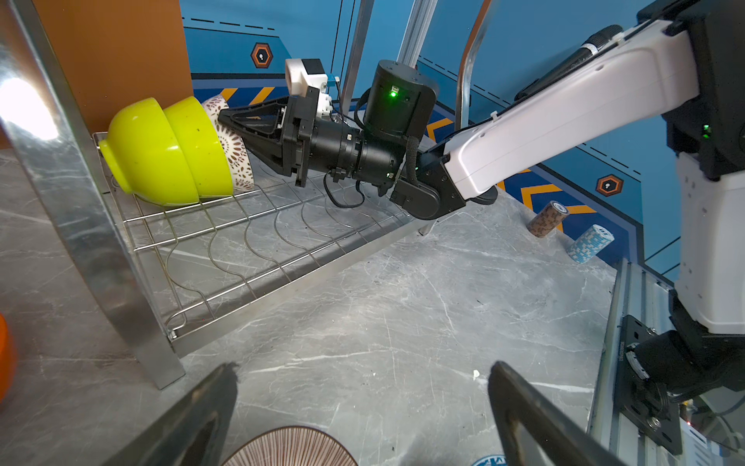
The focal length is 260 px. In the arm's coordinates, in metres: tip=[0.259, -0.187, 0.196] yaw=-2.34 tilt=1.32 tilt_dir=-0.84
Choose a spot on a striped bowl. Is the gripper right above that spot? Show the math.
Striped bowl: pixel (290, 448)
Where the gripper would land: (313, 452)
Error right in the image ~ -0.016 m
Error up in the image ~ 0.003 m
Image right, in the arm's axes = (cos(yaw), sin(yaw)) = (cos(-2.34), sin(-2.34)) = (-0.696, -0.718)
Image up, in the arm's axes = (-sin(yaw), cos(yaw)) = (0.718, -0.696)
Move = error right * image right + error up * image up = -0.016 * (-0.696, -0.718) + 0.003 * (0.718, -0.696) = (0.013, 0.009) m
Goal = tip + move = (0.259, -0.187) + (0.013, 0.009) = (0.272, -0.178) m
Distance to move = sqrt(0.013**2 + 0.009**2) = 0.016 m
Lined up (within 0.02 m)? 0.016 < 0.02, so yes
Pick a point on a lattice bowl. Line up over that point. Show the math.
Lattice bowl: pixel (236, 157)
Where the gripper would land: (313, 452)
Error right in the image ~ -0.128 m
Error up in the image ~ 0.233 m
Image right, in the arm's axes = (cos(yaw), sin(yaw)) = (cos(-2.34), sin(-2.34)) = (-0.696, -0.718)
Image up, in the arm's axes = (-sin(yaw), cos(yaw)) = (0.718, -0.696)
Move = error right * image right + error up * image up = -0.128 * (-0.696, -0.718) + 0.233 * (0.718, -0.696) = (0.256, -0.070) m
Goal = tip + move = (0.259, -0.187) + (0.256, -0.070) = (0.515, -0.257) m
Distance to move = sqrt(0.256**2 + (-0.070)**2) = 0.265 m
Lined up before the move (within 0.02 m)? 0.265 >= 0.02, so no
